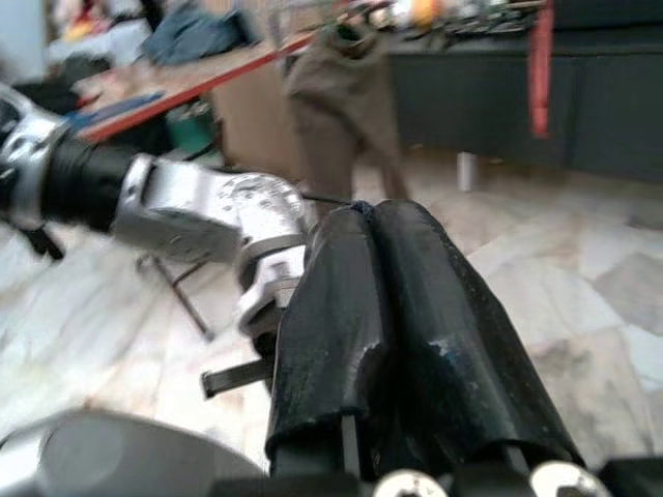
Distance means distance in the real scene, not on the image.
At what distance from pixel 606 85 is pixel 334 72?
61.5 centimetres

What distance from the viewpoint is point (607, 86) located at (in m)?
0.94

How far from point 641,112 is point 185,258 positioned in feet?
3.44

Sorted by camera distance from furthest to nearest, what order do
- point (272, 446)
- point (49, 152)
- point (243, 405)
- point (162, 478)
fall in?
point (243, 405)
point (162, 478)
point (49, 152)
point (272, 446)

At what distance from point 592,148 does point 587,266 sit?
0.30 m

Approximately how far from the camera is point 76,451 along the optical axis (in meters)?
0.31

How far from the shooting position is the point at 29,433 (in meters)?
0.31

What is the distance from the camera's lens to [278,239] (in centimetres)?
27.4

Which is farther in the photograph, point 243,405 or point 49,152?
point 243,405

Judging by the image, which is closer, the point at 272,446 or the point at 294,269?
the point at 272,446

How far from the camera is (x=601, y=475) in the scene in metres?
0.06

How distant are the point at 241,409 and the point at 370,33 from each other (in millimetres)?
924

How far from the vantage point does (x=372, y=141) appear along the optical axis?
3.285ft

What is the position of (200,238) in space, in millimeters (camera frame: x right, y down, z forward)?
(-91, -3, 285)

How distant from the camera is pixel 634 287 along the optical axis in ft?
3.27

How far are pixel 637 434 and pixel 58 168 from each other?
3.303 feet

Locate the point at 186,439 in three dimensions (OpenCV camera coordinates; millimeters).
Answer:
(-130, 174, 370)

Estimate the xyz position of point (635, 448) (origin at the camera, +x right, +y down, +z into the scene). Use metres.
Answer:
(0.562, 0.381, 0.779)

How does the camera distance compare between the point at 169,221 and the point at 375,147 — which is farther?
the point at 375,147

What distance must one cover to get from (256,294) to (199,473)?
0.696ft

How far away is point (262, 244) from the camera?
0.27m

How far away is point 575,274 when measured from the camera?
1063 millimetres

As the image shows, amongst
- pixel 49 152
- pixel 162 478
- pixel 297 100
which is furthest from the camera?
pixel 297 100
